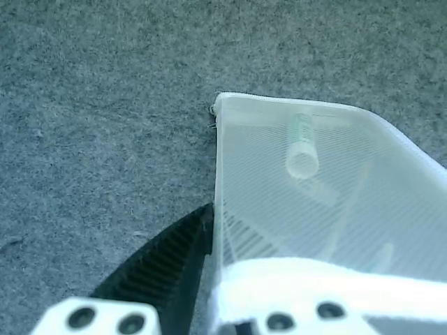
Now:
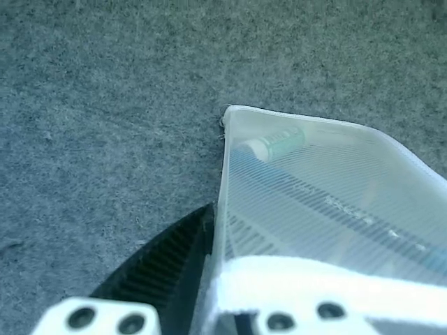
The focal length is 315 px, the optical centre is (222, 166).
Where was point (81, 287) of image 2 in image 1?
[82, 280]
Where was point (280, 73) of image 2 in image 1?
[266, 54]
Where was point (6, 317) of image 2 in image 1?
[13, 313]
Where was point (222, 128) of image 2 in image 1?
[213, 116]
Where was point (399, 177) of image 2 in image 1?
[393, 153]
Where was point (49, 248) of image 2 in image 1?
[48, 244]
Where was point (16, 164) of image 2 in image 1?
[10, 163]
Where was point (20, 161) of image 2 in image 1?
[14, 160]
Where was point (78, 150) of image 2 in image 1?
[69, 145]
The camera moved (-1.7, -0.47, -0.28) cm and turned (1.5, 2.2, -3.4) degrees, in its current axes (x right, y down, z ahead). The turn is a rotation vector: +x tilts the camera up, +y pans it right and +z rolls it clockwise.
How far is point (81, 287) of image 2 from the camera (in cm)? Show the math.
Match in image 1: (82, 280)
Lens distortion: small
With the camera's turn undone = (82, 280) rotated by (-1.5, -2.2, 3.4) degrees = (59, 282)
Parallax in x = 59 − 81 = -22 px
Pixels from centre = 59 − 222 = -163 px
Depth = (focal length × move right − pixels from centre × move ahead) / parallax = (315 × (-1.7) − (-163) × (-0.28)) / (-22) = (-535.5 − 45.64) / (-22) = -581.14 / (-22) = 26.4 cm
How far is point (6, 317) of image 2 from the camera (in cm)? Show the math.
Match in image 1: (13, 313)
Lens distortion: small
With the camera's turn undone = (13, 313) rotated by (-1.5, -2.2, 3.4) degrees = (-17, 314)
Parallax in x = -17 − 6 = -23 px
Pixels from centre = -17 − 222 = -239 px
Depth = (focal length × move right − pixels from centre × move ahead) / parallax = (315 × (-1.7) − (-239) × (-0.28)) / (-23) = (-535.5 − 66.92) / (-23) = -602.42 / (-23) = 26.2 cm
